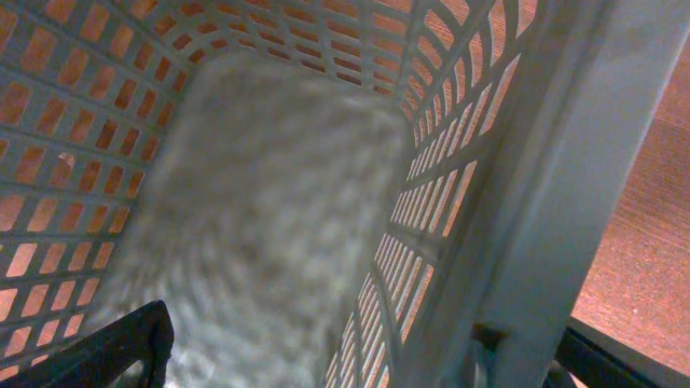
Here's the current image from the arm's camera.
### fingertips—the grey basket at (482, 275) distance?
40 millimeters

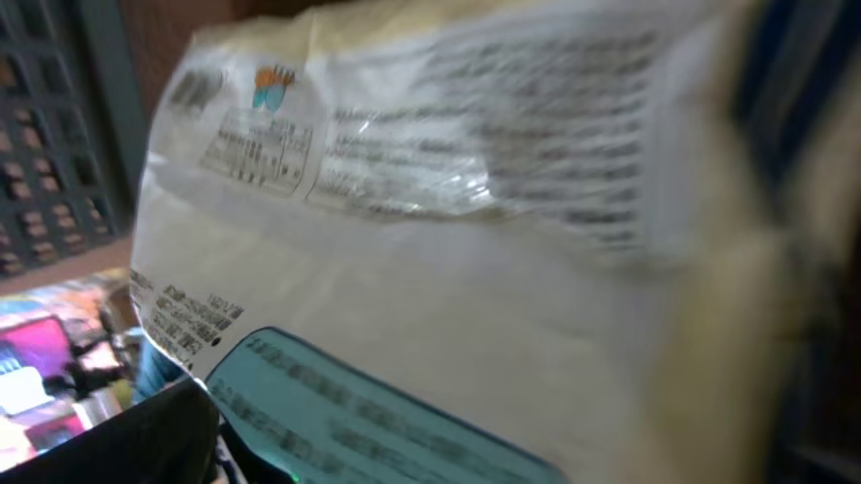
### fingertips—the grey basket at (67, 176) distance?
388 millimeters

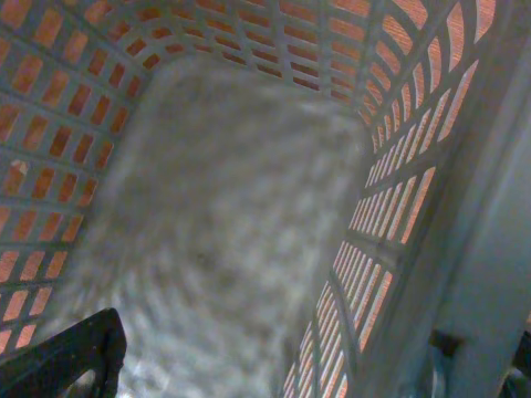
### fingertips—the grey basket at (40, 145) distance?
270 millimeters

